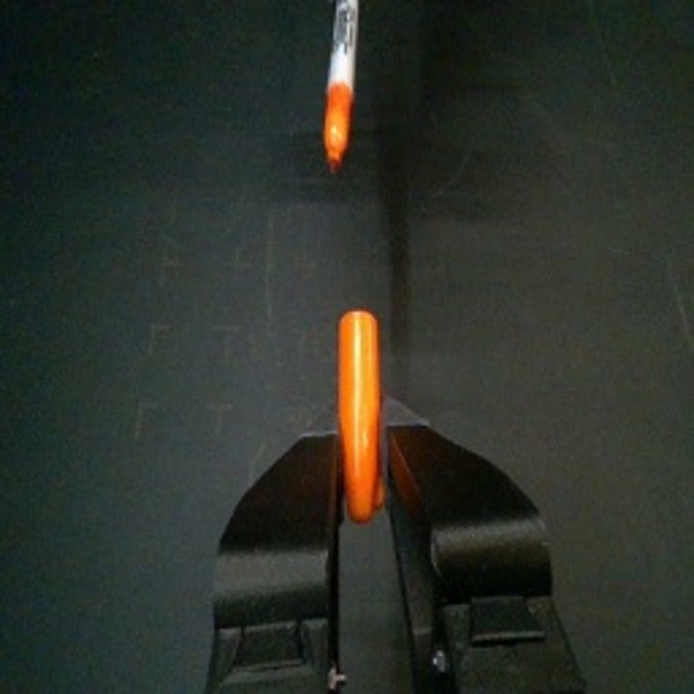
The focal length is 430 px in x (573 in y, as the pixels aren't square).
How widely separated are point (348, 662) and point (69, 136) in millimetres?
351

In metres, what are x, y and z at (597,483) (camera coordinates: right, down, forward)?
(0.146, 0.057, 0.244)

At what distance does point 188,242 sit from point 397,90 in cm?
19.1

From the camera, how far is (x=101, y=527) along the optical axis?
0.237 m

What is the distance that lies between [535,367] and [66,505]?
0.944 ft

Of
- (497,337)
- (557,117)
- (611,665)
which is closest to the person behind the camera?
(611,665)

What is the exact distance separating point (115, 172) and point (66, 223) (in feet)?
0.148

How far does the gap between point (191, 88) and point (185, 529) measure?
0.266m

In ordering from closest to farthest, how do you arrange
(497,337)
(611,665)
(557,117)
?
(611,665) < (497,337) < (557,117)

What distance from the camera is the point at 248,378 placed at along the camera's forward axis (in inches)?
10.45

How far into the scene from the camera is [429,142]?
32.8 cm

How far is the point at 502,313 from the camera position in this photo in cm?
28.0

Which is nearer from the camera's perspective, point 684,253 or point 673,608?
point 673,608

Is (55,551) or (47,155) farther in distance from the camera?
(47,155)

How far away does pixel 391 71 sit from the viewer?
0.353 meters

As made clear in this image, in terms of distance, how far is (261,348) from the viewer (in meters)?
0.272

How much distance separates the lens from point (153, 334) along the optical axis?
0.905 feet

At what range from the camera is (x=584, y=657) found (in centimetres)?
21.6

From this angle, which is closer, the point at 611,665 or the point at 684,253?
the point at 611,665

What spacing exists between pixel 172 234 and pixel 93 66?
162 mm

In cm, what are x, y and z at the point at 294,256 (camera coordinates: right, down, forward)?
(-3.6, -5.0, 29.4)

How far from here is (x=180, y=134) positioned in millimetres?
332

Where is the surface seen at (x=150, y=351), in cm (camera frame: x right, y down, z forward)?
(-12.6, 0.0, 27.2)
